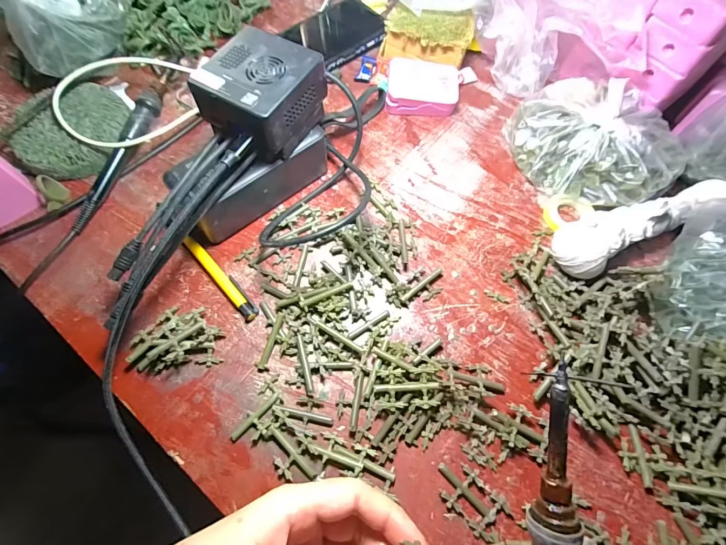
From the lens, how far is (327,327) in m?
0.289

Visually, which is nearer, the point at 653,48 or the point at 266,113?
the point at 266,113

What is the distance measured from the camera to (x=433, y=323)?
0.990 ft

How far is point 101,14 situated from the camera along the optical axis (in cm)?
37.0

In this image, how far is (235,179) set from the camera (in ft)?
0.958

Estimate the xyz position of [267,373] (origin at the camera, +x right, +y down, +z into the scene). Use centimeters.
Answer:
(-7.3, 7.7, 28.4)

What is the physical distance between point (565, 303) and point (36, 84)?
59.1 centimetres

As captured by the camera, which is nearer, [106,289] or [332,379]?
[332,379]

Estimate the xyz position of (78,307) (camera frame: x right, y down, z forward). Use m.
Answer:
(-0.234, 0.029, 0.306)

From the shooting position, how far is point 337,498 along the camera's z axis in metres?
0.206

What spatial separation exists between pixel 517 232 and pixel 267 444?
270mm

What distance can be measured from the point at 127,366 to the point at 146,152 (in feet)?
0.709

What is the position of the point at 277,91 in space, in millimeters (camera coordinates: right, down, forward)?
(-62, -131, 269)

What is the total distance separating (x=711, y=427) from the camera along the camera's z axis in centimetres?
25.5

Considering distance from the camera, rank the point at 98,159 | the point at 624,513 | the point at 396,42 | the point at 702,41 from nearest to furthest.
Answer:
the point at 624,513 → the point at 702,41 → the point at 98,159 → the point at 396,42

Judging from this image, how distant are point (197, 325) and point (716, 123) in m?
0.448

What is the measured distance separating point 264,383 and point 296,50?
254mm

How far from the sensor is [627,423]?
26.8 cm

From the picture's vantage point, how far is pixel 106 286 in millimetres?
313

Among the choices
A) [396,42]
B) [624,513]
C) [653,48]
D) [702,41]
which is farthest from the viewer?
[396,42]

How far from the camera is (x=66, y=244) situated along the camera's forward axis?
0.328m

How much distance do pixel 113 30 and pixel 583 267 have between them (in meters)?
0.523

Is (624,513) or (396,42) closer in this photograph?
(624,513)
